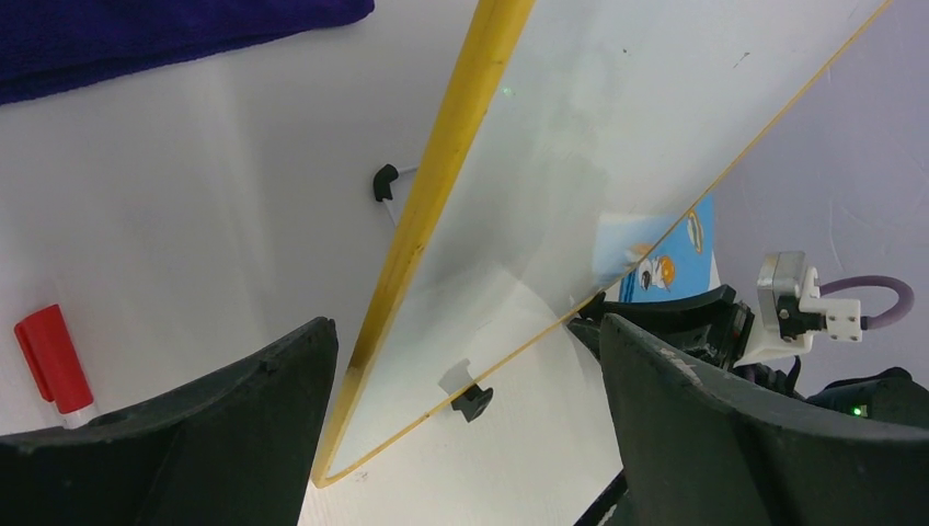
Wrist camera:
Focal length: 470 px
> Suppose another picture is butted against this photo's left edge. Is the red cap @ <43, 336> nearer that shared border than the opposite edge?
yes
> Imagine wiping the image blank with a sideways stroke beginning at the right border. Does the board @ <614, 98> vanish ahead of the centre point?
yes
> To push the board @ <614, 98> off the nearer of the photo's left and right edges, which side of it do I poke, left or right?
left
